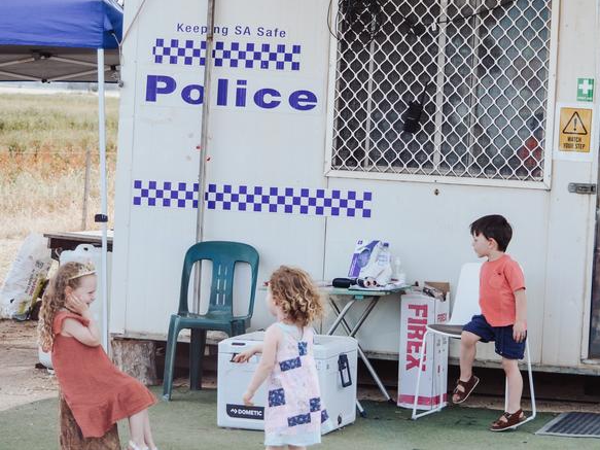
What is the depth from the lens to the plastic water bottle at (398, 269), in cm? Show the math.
Edge pixels: (398, 257), (398, 285)
Physical size across the view ≈ 16.2 cm
Size in the image = 285 − 257 = 28 px
Focal length ≈ 1790 px
Depth = focal length × physical size ÷ size in the image = 1790 × 16.2 ÷ 28 = 1035.6 cm
